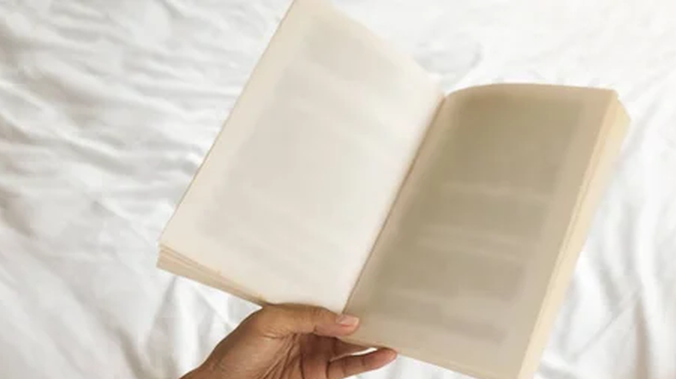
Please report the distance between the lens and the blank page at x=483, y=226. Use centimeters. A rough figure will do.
83

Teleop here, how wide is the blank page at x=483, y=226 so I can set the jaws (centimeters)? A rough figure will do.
10

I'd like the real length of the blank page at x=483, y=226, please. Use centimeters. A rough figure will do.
18

